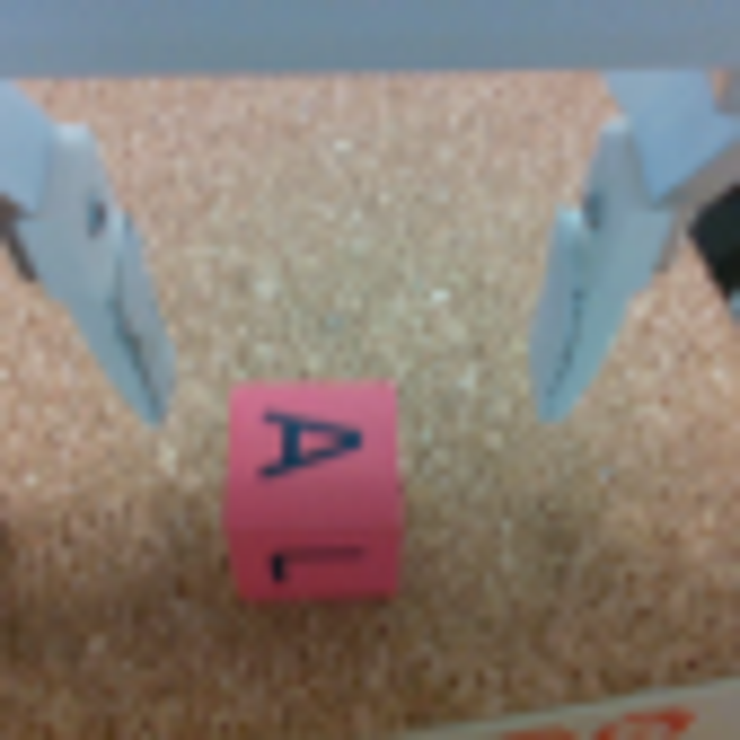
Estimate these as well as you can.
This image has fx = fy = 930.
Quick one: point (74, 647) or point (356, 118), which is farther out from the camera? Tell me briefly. Point (356, 118), it's more distant.
